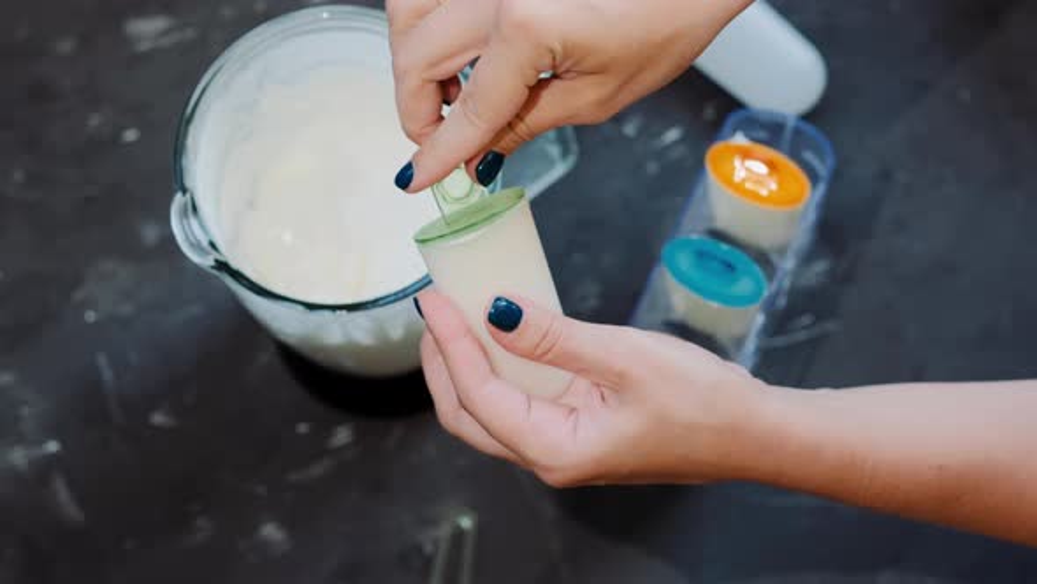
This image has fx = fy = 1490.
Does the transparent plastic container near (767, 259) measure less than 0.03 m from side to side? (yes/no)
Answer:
no
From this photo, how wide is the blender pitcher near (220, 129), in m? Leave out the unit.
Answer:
0.18
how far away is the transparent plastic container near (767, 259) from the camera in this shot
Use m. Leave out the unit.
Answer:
0.82
